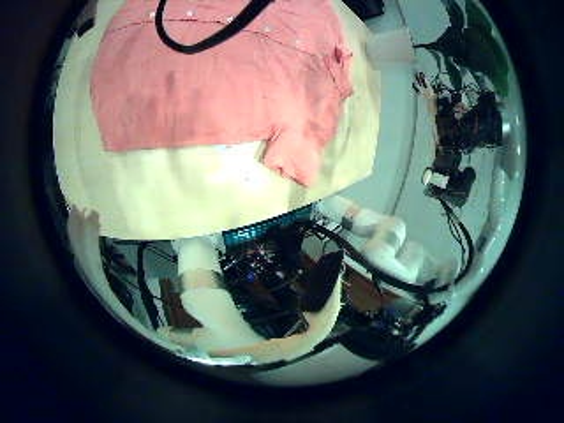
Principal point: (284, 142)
Input: Could you estimate how far the shirt at (212, 80) is from the camera in cm? A rough figure will do. Leave out the unit.
Output: 19
Input: Could you estimate how far the surface at (191, 154) is from the camera in cm? A rough figure will do. Leave out the unit.
Output: 19
Input: Could you estimate how far the surface at (376, 37) is from the camera in cm? A rough figure will do. Leave out the unit.
Output: 39
Input: Could you estimate how far the surface at (222, 87) is from the camera in cm? A rough figure will do. Leave out the unit.
Output: 20
Input: Could you estimate how far the surface at (282, 85) is from the camera in cm? A rough figure will do. Leave out the unit.
Output: 26
